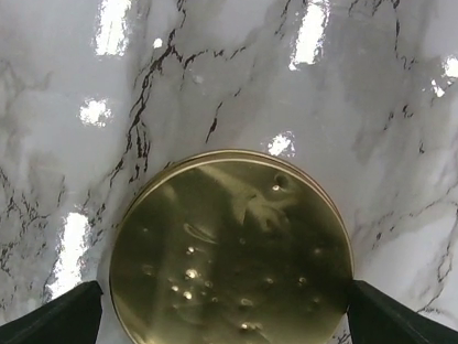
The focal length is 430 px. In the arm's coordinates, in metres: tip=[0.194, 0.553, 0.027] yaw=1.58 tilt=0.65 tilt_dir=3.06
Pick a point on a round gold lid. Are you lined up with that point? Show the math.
Round gold lid: pixel (231, 262)
Spot straight below the gripper: (223, 291)
Error right in the image ≈ 0.003 m
Error up in the image ≈ 0.010 m
Image right, in the arm's axes = (cos(yaw), sin(yaw)) = (cos(1.58), sin(1.58)) = (-0.009, 1.000)
Image up, in the arm's axes = (-sin(yaw), cos(yaw)) = (-1.000, -0.009)
Move = error right × image right + error up × image up = 0.003 × (-0.009, 1.000) + 0.010 × (-1.000, -0.009) = (-0.010, 0.003) m
New position = tip + move = (0.194, 0.553) + (-0.010, 0.003) = (0.184, 0.556) m
Length of the move = √((-0.010)² + 0.003²) = 0.010 m
Lined up (within 0.02 m)? 0.010 < 0.02, so yes
